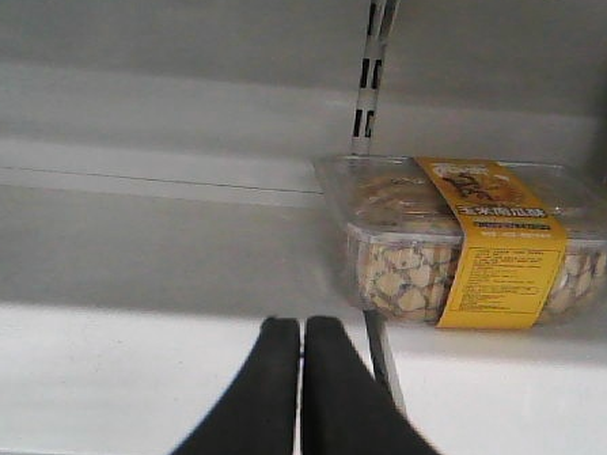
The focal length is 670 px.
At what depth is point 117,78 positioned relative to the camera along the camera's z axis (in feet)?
2.05

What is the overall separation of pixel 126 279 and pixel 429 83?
1.069 feet

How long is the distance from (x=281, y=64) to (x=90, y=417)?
0.36 metres

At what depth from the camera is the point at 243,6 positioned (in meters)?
0.60

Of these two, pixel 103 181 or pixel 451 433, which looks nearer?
pixel 451 433

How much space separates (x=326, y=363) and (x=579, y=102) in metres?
0.62

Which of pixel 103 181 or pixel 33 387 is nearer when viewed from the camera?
pixel 33 387

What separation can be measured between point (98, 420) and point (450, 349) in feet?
0.79

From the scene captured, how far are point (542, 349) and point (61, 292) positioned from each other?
1.166 feet

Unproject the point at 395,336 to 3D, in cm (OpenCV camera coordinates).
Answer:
(6.7, 7.9, 49.3)

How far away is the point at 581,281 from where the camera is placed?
494mm

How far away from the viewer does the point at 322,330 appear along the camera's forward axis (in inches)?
4.43

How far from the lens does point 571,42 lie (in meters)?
0.62

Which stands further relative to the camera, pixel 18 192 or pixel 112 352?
pixel 18 192

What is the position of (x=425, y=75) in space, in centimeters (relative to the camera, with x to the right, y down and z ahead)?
(11.5, -14.2, 62.8)

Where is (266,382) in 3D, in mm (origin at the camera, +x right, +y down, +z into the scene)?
(-5, 21, 94)

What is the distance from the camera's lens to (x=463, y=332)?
0.51m

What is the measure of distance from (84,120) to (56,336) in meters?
0.25

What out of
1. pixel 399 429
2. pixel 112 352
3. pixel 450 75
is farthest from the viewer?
pixel 450 75

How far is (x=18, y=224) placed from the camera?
597 mm

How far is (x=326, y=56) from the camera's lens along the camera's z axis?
61.8 cm

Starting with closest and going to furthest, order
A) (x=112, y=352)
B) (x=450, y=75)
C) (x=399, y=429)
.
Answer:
1. (x=399, y=429)
2. (x=112, y=352)
3. (x=450, y=75)

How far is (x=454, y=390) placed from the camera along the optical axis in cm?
44.6
